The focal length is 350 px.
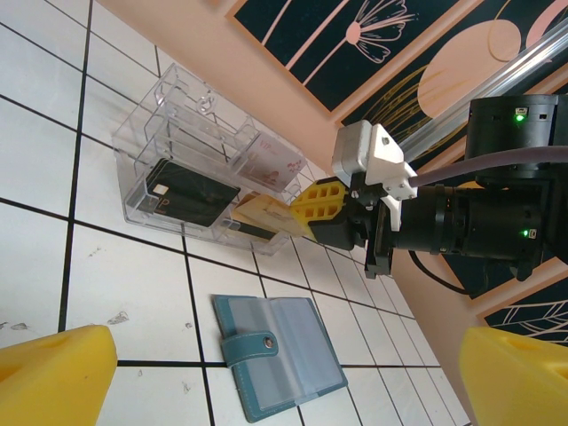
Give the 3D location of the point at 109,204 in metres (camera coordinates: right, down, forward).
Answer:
(-0.140, -0.009, 0.283)

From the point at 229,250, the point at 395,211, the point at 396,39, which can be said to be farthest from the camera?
the point at 396,39

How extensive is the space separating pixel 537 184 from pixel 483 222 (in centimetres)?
4.7

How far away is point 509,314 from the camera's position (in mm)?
694

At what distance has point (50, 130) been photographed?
28.1 cm

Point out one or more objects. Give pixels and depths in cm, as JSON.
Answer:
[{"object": "gold card", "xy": [264, 215], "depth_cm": 36.2}]

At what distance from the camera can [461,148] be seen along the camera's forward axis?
0.88 m

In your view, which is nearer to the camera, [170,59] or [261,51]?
[170,59]

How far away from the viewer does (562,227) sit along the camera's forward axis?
0.25 meters

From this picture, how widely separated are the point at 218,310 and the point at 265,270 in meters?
0.11

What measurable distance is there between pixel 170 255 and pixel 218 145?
9.22 inches

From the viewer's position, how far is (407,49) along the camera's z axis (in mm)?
726

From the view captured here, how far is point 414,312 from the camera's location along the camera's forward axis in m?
0.79

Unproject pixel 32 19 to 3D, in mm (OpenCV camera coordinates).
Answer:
(-251, -197, 350)

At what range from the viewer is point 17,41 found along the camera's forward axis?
1.029ft

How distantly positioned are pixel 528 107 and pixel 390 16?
1.692 ft

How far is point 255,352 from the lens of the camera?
27.2 cm

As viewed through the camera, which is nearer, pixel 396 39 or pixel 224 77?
pixel 224 77
